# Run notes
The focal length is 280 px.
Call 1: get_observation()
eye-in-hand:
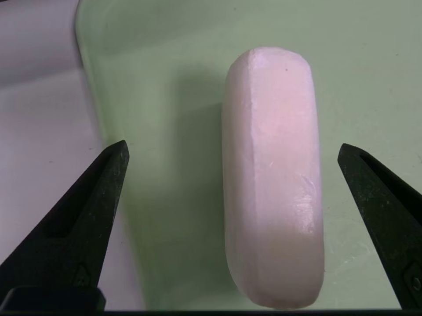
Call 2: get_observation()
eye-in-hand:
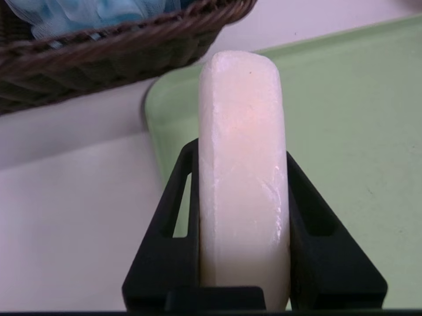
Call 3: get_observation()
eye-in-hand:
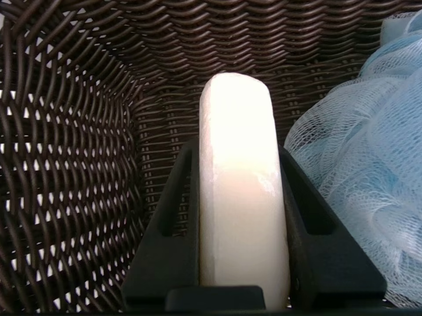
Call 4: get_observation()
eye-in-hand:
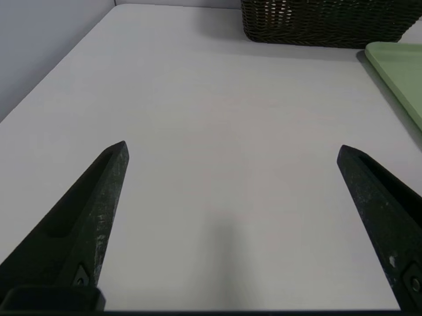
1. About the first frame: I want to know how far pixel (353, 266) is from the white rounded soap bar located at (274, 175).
0.094 m
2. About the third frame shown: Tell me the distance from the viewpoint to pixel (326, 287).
0.064 m
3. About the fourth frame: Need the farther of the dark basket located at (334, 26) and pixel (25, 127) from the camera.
the dark basket located at (334, 26)
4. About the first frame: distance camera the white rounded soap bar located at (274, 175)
0.089 m
